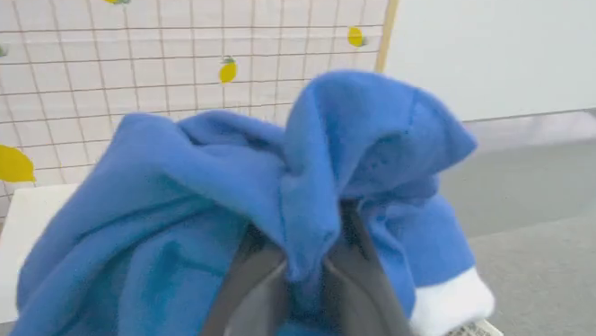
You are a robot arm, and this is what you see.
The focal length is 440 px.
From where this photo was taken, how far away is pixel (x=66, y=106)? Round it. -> In camera coordinates, pixel (x=66, y=106) has a depth of 69 cm.
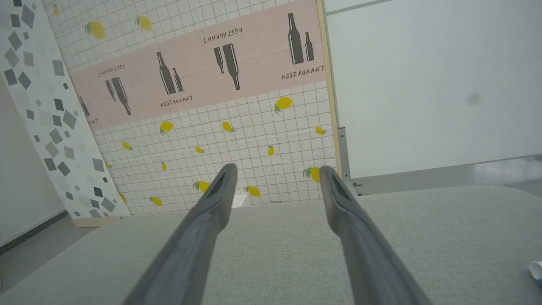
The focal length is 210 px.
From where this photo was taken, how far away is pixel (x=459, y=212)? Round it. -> In camera coordinates, pixel (x=459, y=212) has a depth of 34 cm.
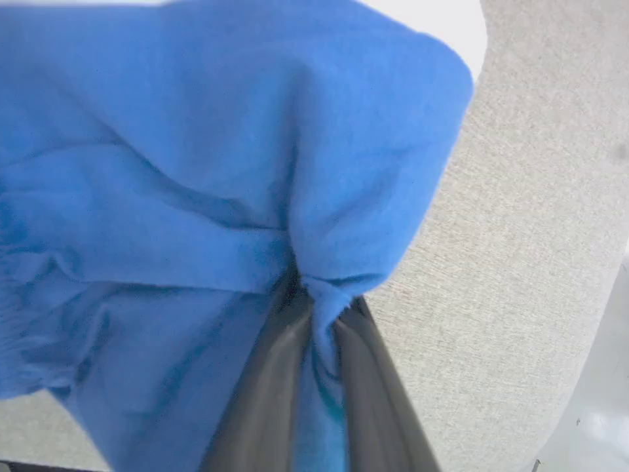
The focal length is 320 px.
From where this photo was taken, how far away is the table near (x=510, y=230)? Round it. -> In camera coordinates, the table near (x=510, y=230) has a depth of 19 cm.
